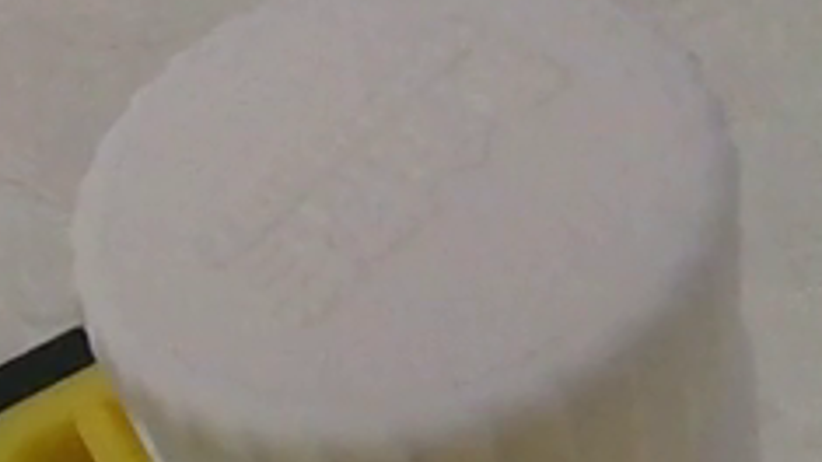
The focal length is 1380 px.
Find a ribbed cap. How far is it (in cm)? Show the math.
Pixel: (411, 239)
Edge pixels: (79, 281), (736, 269)
Apparent size = sqrt((736 - 79)**2 + (281 - 269)**2) = 657 px
Physical size ~ 3.8 cm
Depth = focal length * physical size / apparent size = 1380 * 3.8 / 657 = 8.0 cm
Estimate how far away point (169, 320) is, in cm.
7.8
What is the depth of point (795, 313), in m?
0.328
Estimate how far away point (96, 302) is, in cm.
8.1
